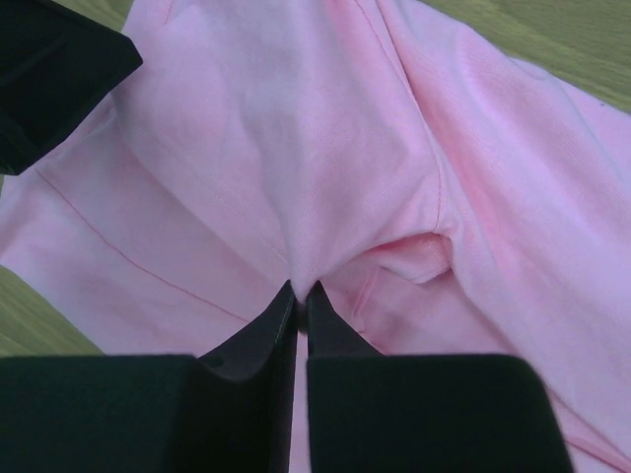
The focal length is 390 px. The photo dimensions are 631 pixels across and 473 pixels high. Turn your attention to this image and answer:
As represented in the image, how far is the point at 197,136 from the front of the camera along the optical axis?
0.19 metres

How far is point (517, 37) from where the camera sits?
0.18 m

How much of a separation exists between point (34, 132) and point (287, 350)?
120 millimetres

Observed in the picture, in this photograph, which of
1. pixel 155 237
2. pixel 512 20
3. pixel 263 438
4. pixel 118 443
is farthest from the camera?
pixel 155 237

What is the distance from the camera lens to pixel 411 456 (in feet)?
0.10

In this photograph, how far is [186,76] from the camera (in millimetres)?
200

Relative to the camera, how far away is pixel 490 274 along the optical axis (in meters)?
0.17

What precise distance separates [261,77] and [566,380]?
0.19 meters

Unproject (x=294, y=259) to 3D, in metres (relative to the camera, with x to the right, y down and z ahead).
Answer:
(-0.009, 0.008, 0.151)

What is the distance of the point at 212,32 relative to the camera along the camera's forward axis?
19.7cm

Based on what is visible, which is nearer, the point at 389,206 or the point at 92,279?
the point at 389,206

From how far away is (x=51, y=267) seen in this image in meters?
0.23

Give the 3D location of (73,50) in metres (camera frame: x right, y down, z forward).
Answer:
(-0.097, -0.074, 0.151)

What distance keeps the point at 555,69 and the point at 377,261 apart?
120 mm

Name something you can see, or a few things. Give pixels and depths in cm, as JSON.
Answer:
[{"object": "pink cloth", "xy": [296, 148], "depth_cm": 16.1}]

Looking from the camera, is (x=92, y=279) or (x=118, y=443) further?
(x=92, y=279)

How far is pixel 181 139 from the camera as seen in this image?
0.642ft

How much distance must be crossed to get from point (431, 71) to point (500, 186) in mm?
58
